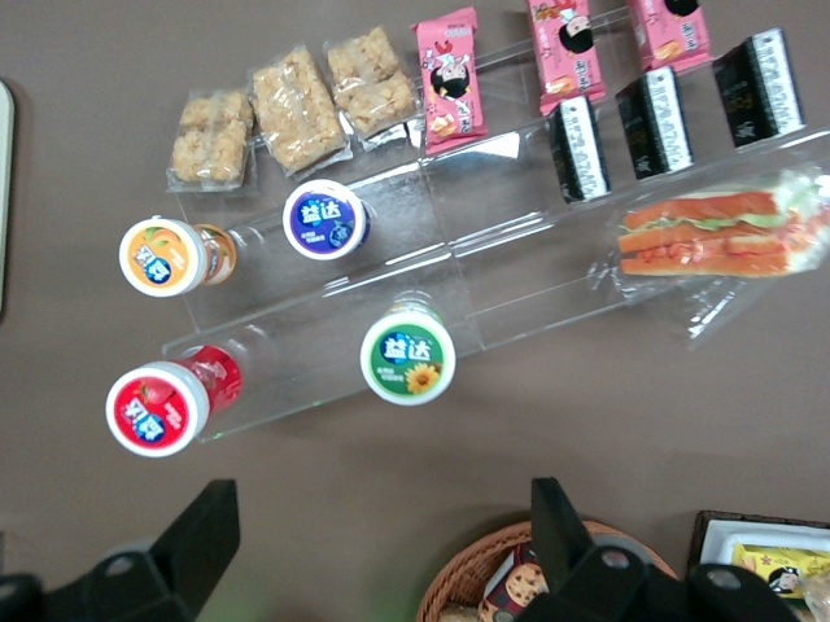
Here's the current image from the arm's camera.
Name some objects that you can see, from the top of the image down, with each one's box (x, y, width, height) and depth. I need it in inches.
pink snack package: [528, 0, 78, 117], 16.9 in
pink snack package: [628, 0, 83, 71], 16.8 in
pink snack package: [412, 6, 76, 148], 17.1 in
clear plastic tray: [163, 9, 667, 432], 20.0 in
packaged sandwich: [327, 27, 91, 113], 17.9 in
black snack package: [713, 29, 91, 117], 14.2 in
packaged sandwich: [250, 47, 101, 128], 18.0 in
black snack package: [616, 66, 78, 113], 14.2 in
packaged sandwich: [167, 89, 86, 103], 17.8 in
black snack package: [547, 96, 63, 107], 14.3 in
packaged sandwich: [617, 167, 213, 112], 10.1 in
brown wicker basket: [416, 521, 260, 101], 20.4 in
yellow snack package: [731, 544, 99, 56], 19.9 in

